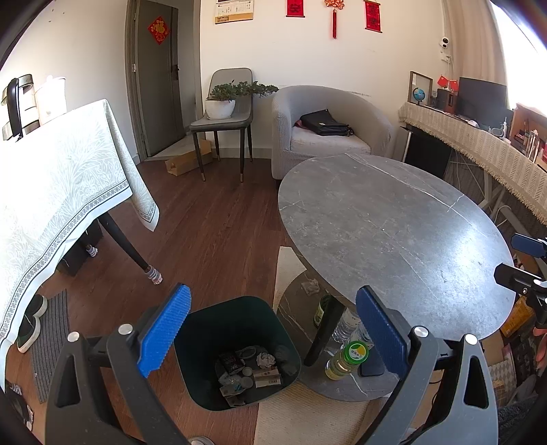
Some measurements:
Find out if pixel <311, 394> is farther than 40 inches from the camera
Nope.
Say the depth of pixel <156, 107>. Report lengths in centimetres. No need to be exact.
It's about 189 centimetres away.
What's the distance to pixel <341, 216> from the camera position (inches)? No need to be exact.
I'd say 11 inches.
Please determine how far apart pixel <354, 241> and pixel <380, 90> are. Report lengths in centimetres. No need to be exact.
Roughly 173 centimetres.
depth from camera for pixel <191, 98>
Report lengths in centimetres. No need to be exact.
Roughly 228 centimetres from the viewpoint.
